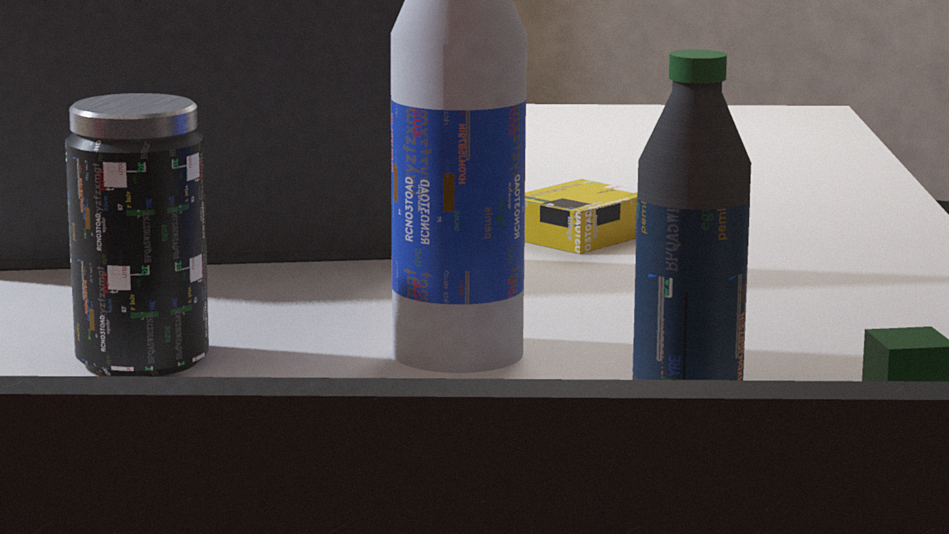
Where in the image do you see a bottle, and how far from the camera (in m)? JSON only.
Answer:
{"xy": [692, 231], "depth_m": 1.097}

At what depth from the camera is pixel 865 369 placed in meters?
1.150

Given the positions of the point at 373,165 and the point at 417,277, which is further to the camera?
the point at 373,165

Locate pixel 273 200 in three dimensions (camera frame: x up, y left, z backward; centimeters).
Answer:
(4.4, 13.3, -140.9)

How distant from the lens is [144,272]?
116.3 centimetres

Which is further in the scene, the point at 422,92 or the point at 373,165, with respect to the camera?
the point at 373,165

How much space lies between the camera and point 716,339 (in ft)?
3.655

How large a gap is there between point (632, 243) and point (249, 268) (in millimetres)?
271

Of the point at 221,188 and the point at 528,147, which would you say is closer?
the point at 221,188

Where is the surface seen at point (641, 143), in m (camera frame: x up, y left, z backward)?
(0.107, -0.144, -1.832)

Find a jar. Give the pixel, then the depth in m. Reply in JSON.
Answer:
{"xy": [137, 234], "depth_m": 1.157}

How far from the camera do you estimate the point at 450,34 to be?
1.149m

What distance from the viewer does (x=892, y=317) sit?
4.299 ft

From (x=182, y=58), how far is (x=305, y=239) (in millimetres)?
152

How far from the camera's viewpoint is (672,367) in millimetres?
1118

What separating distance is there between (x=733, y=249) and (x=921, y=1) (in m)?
3.639

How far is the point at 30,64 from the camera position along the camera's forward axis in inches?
52.94

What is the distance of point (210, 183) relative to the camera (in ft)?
4.586

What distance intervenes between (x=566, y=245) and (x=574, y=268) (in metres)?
0.044
